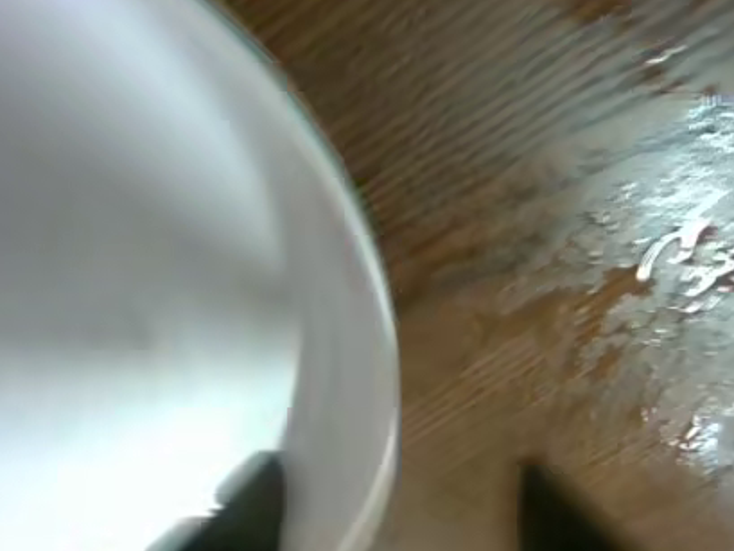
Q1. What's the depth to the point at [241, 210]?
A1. Around 4.9 in.

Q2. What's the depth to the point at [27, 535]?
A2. Around 6.2 in.

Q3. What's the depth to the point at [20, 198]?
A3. Around 4.8 in.

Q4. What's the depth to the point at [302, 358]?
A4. Around 5.7 in.

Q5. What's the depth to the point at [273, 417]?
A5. Around 5.9 in.

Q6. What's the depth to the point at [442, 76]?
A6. Around 4.6 in.

